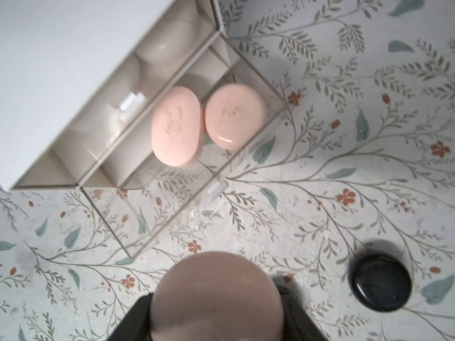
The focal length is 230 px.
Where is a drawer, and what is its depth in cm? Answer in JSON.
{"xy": [113, 117], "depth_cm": 15.1}
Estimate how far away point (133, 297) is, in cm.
26.6
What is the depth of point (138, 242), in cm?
26.7
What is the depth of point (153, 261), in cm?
26.3
